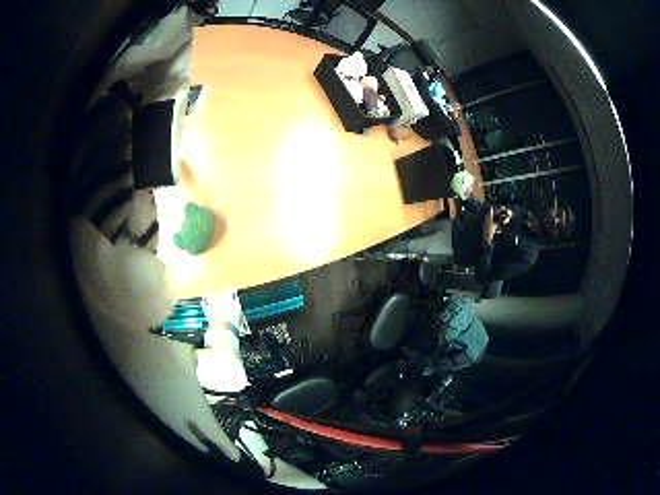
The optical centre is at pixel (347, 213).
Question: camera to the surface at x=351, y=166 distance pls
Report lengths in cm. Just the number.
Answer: 68.1

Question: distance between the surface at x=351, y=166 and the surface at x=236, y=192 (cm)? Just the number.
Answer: 47.5

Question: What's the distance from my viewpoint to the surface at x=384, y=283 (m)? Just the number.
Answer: 1.761

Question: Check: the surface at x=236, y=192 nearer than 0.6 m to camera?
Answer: yes

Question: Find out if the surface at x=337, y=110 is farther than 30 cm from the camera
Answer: yes

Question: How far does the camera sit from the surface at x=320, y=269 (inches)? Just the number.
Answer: 52.7

